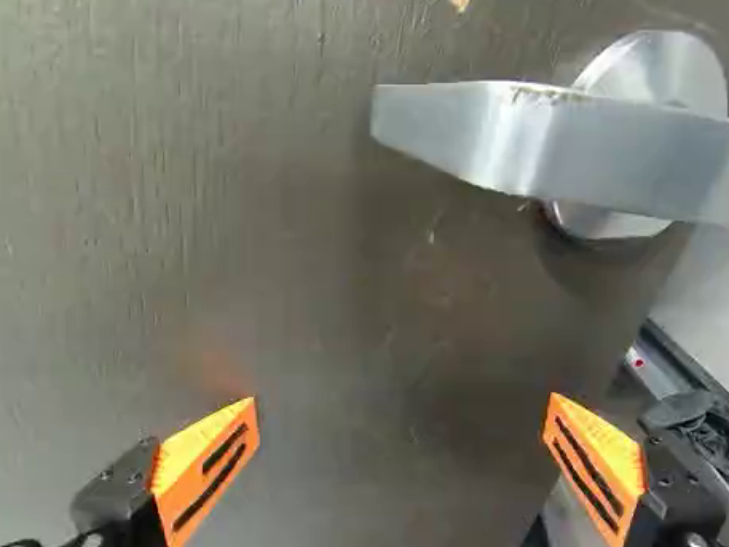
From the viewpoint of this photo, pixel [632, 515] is 0.10 m away.
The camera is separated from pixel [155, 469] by 0.12 m.
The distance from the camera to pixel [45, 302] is 0.21 m.
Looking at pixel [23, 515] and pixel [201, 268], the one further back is pixel [23, 515].
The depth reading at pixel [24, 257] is 0.20 m.
